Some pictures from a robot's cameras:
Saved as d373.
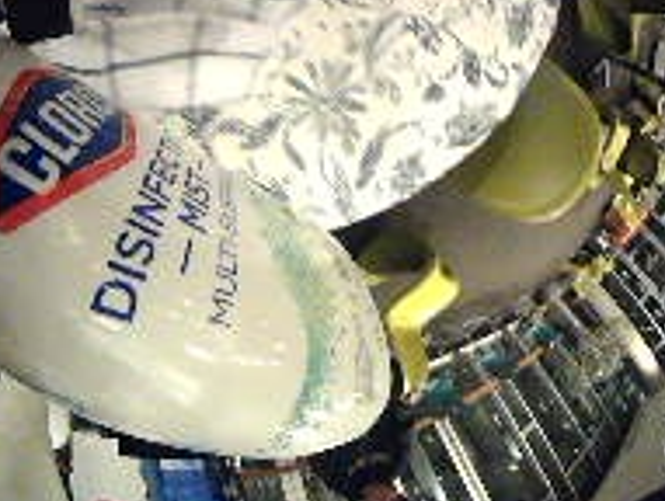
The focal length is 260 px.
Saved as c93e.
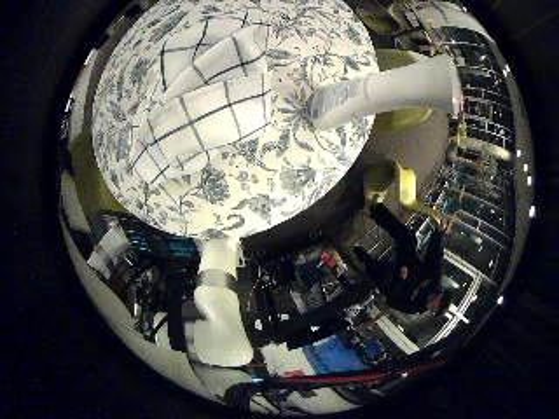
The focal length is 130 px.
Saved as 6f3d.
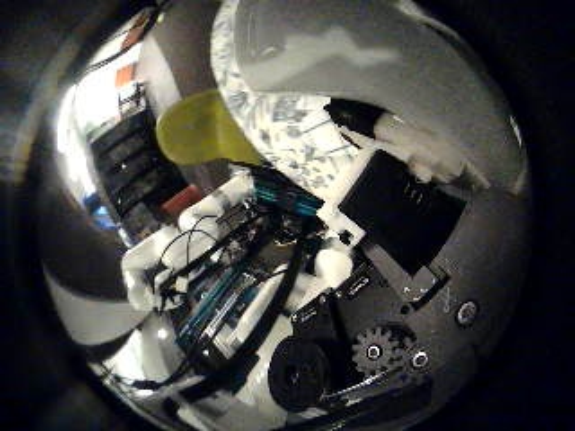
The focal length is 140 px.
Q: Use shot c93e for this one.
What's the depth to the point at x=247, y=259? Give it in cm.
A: 112.4 centimeters
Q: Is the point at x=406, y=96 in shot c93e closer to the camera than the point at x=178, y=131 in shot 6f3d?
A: yes
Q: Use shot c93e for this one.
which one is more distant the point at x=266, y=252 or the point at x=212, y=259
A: the point at x=266, y=252
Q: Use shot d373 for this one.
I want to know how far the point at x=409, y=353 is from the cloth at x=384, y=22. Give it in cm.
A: 170.2 centimeters
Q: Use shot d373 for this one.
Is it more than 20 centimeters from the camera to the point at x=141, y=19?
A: no
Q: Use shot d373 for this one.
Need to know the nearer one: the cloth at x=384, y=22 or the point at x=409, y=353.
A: the cloth at x=384, y=22
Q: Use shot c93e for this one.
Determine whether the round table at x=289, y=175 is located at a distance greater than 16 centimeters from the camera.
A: yes
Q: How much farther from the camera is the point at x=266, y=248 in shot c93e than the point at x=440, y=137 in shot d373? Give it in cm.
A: 101.1 centimeters
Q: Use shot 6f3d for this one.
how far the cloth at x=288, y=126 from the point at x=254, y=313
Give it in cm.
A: 40.2 centimeters
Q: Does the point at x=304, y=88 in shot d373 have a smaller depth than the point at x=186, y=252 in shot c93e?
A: yes
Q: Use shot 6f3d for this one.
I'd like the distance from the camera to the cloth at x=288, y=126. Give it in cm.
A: 29.2 centimeters
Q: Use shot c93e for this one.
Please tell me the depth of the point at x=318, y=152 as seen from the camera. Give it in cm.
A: 31.1 centimeters
